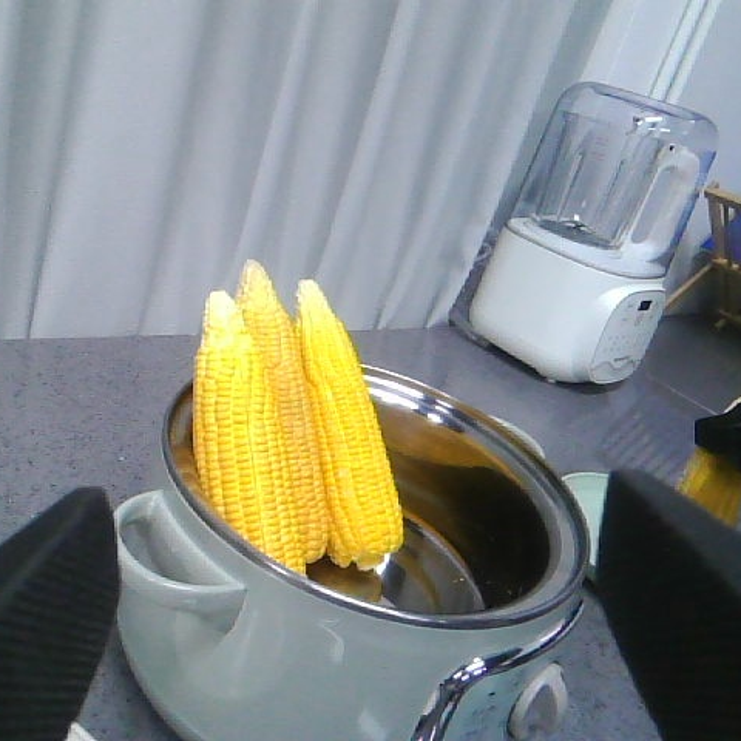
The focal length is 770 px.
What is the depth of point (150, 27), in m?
0.634
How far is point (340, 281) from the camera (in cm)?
90.5
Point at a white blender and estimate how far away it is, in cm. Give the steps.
Position in the image: (570, 294)
Edges: (519, 200), (667, 265)
Apparent span = √((667 - 519)² + (265 - 200)²) = 162 px
Physical span ≈ 20.7 cm
Distance from the camera = focal length · physical span / apparent span = 770 · 20.7 / 162 = 98.4 cm
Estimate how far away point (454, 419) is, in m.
0.498
